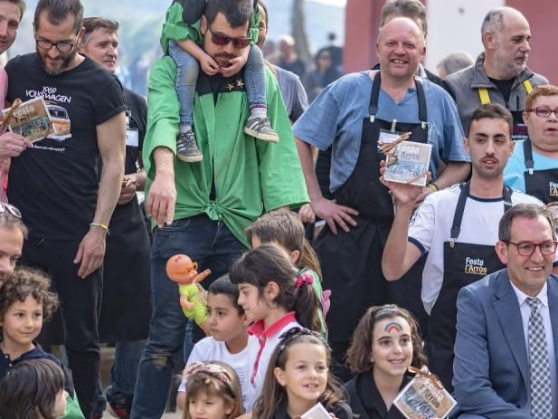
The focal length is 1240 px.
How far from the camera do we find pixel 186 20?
18.3ft

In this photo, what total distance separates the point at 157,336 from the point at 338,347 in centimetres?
121

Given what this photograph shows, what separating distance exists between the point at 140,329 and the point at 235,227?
123 cm

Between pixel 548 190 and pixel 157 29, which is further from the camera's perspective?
pixel 157 29

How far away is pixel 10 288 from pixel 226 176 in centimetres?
111

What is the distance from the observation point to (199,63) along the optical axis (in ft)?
18.4

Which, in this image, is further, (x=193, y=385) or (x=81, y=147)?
(x=81, y=147)

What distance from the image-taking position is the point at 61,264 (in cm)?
589

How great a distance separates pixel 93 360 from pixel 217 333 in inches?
43.8

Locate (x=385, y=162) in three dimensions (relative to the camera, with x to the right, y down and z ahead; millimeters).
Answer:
(485, -214, 5622)

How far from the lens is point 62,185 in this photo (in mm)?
5945

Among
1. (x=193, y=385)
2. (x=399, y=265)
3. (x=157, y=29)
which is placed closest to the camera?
(x=193, y=385)

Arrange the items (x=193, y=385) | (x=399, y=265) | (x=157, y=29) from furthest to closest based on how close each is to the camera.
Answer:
(x=157, y=29), (x=399, y=265), (x=193, y=385)

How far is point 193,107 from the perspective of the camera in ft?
18.5

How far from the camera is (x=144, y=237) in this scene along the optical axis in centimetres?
671

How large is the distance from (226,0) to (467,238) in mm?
1552

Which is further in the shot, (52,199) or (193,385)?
(52,199)

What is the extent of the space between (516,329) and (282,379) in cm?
109

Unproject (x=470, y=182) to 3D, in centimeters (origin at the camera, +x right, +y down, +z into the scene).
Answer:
(90, -13, 584)

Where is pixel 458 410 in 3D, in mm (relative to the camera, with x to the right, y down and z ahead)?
(758, 846, 5227)

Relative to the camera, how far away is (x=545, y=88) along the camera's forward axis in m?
6.19

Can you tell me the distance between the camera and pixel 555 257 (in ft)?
18.2

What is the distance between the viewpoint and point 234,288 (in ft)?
16.6
